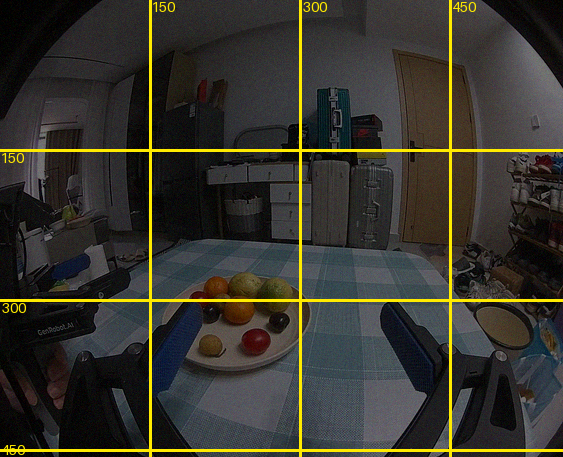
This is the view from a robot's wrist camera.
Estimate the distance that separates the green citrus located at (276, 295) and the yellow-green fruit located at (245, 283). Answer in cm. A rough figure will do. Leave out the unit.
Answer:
5
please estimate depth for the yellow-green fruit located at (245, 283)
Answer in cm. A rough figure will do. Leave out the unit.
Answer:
31
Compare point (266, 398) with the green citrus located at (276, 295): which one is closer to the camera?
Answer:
point (266, 398)
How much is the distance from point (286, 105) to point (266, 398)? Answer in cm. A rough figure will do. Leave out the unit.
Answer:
259
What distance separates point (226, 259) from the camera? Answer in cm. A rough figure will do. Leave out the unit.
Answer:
52
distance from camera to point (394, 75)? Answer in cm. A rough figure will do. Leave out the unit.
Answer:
174
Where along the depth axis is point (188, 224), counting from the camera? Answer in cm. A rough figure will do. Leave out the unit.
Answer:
206
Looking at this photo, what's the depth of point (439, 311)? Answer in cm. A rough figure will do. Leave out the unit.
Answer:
28
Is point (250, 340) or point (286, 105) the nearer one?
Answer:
point (250, 340)
